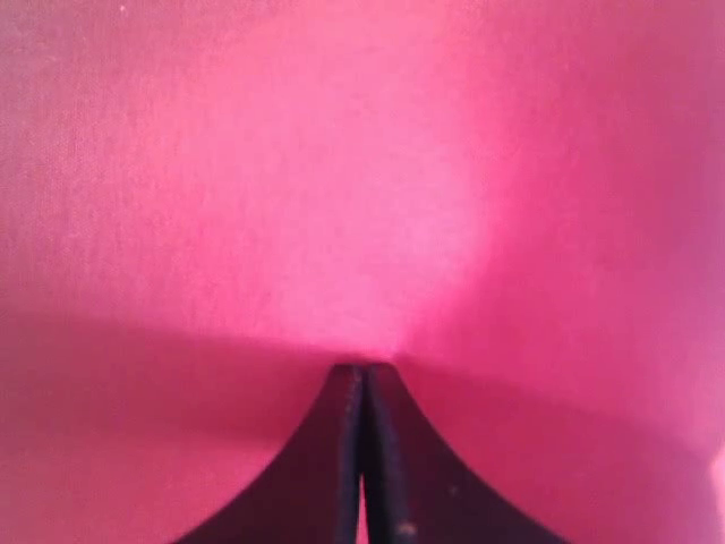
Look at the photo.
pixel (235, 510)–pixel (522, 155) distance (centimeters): 7.2
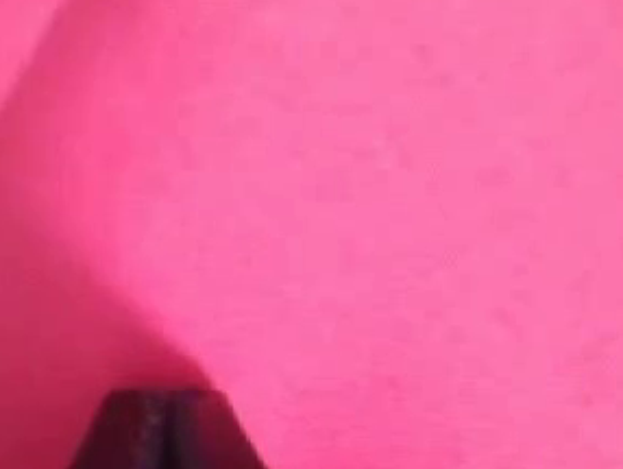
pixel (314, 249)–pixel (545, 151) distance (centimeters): 2.6
